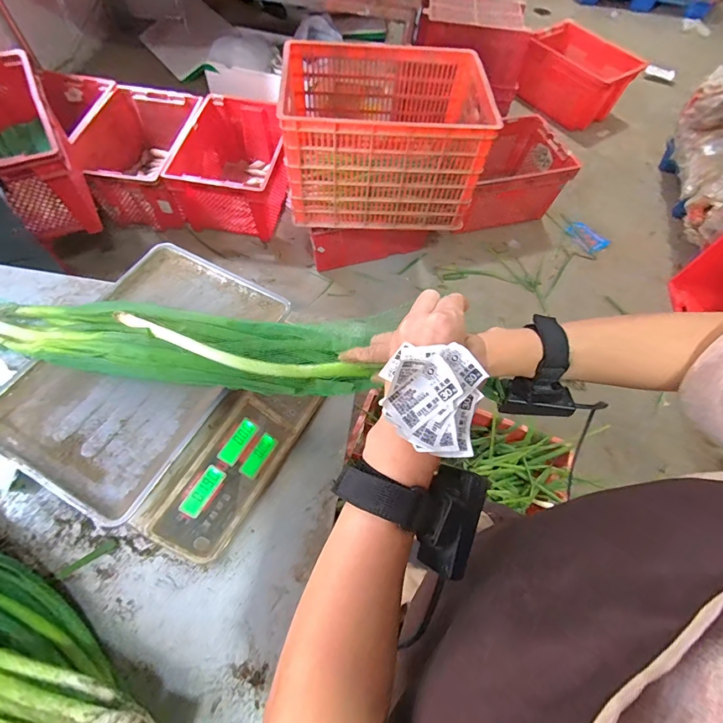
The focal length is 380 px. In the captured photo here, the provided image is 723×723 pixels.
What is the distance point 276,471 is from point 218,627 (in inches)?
7.53

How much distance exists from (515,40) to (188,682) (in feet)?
9.55

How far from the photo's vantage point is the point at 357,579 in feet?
0.73

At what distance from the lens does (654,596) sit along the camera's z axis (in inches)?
7.24

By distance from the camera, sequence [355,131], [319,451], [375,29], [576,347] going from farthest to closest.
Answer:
1. [375,29]
2. [355,131]
3. [319,451]
4. [576,347]

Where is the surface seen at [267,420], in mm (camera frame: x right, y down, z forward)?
(-130, 81, 525)

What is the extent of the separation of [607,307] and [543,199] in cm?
62.4

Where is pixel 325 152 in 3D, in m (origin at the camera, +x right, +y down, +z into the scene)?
(-0.116, -0.677, 1.232)

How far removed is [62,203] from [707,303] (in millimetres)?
2962

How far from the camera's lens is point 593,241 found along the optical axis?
2024 mm

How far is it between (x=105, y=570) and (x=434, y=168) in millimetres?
1354

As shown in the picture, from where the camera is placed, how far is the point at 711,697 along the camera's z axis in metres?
0.14

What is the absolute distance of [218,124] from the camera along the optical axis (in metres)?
1.92

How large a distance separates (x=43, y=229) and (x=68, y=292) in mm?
966

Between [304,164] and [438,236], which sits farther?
[438,236]

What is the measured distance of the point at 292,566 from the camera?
496 mm

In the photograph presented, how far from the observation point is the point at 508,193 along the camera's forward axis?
71.15 inches

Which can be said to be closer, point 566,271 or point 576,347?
point 576,347

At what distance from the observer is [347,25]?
1.96m

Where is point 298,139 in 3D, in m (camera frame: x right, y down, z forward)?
(-0.195, -0.687, 1.172)

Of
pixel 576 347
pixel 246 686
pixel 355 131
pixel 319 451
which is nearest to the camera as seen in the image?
pixel 576 347

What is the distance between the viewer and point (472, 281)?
74.49 inches

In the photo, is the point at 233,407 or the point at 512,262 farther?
the point at 512,262
